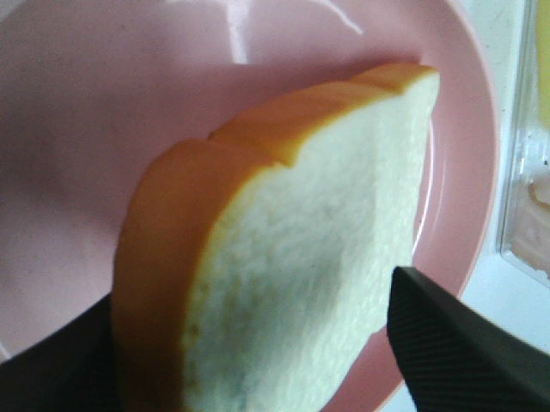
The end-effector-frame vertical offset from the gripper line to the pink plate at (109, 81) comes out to 5.8 cm up.
